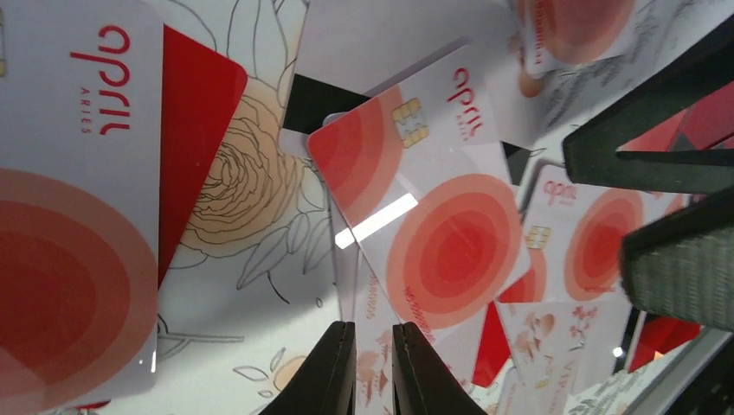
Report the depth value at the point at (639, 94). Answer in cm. Estimated at 10.0 cm.
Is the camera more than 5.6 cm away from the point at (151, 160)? yes
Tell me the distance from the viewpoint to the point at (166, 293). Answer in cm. Around 8.6 cm.
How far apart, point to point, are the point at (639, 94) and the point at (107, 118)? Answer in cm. I get 12.6 cm.
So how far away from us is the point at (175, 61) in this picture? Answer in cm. Close to 7.3 cm.
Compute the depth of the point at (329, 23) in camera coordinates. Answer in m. Somewhere near 0.085 m.
